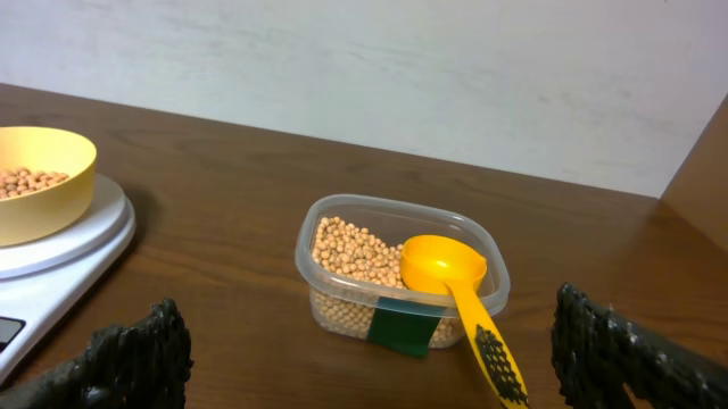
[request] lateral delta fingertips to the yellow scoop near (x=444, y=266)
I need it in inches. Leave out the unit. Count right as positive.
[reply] +2.6
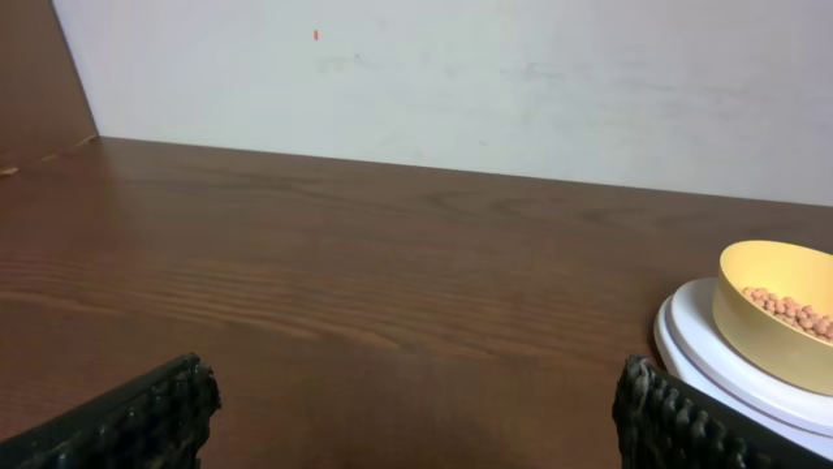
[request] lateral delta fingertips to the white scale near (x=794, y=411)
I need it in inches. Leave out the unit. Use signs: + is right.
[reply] +8.9
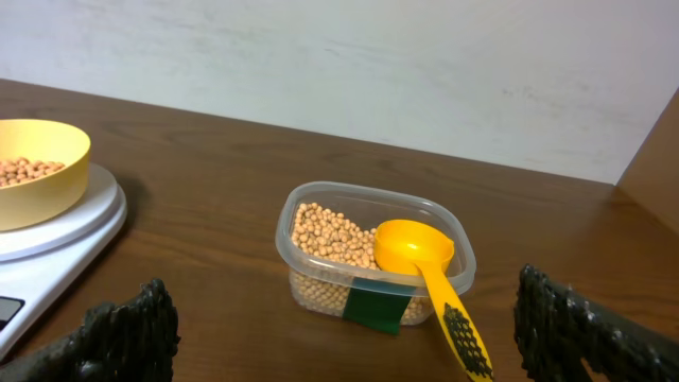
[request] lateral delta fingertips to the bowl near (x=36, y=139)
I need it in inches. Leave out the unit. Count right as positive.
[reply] -10.9
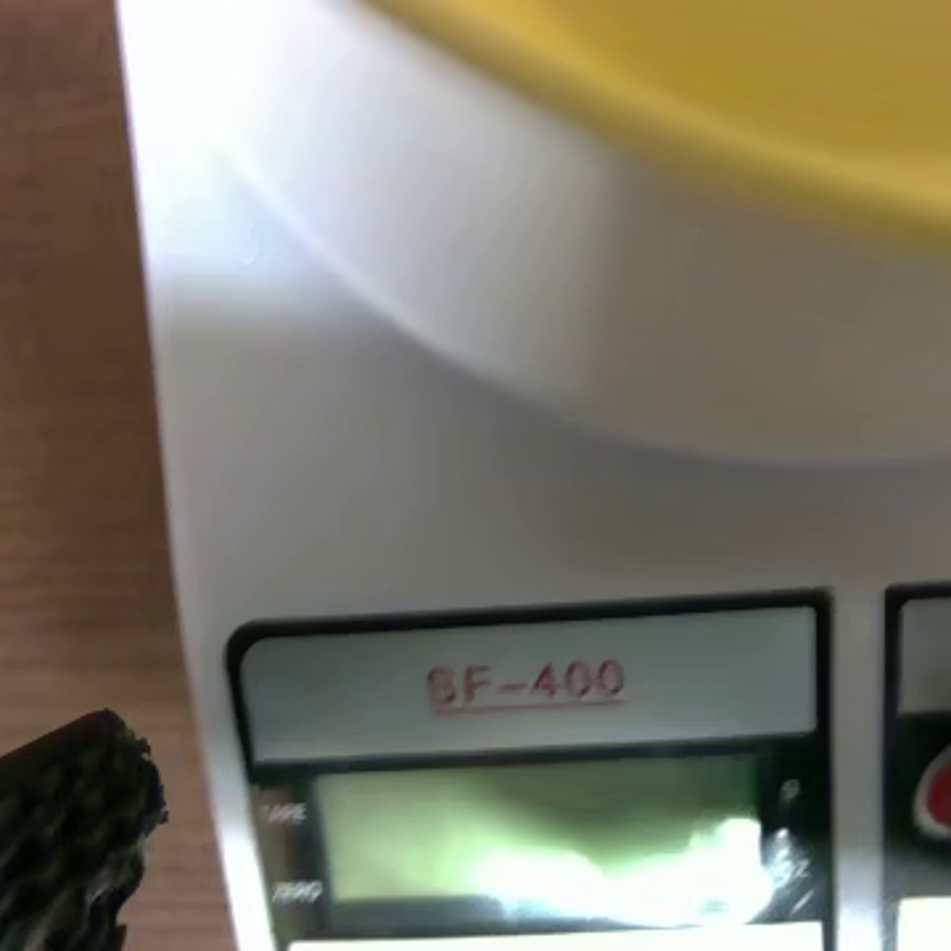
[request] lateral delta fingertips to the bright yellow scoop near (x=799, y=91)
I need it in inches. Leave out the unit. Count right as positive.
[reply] +0.8
